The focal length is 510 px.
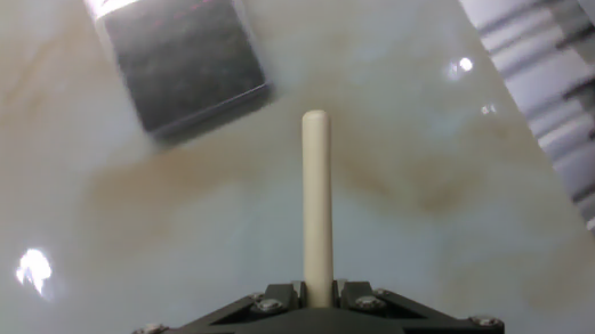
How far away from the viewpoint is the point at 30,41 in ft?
1.357

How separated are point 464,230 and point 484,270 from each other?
1.40 inches

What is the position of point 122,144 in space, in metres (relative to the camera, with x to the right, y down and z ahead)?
(-0.136, -0.018, 0.414)

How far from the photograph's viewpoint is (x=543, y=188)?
407 millimetres

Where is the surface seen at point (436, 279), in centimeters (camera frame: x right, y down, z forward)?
(11.1, 9.0, 40.9)

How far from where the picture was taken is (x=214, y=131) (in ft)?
1.352

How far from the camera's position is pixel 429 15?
408 mm

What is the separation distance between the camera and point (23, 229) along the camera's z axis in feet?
1.366

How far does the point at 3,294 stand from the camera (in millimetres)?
417

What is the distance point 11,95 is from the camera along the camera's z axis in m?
0.415

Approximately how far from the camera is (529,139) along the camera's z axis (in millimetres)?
407

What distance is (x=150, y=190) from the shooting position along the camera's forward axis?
16.28 inches

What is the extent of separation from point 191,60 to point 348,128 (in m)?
0.132

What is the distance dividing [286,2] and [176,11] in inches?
3.35

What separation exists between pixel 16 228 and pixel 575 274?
1.446ft

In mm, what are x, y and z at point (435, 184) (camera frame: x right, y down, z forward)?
(111, 14, 409)

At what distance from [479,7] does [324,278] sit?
33.2cm

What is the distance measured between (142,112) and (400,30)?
0.694 feet
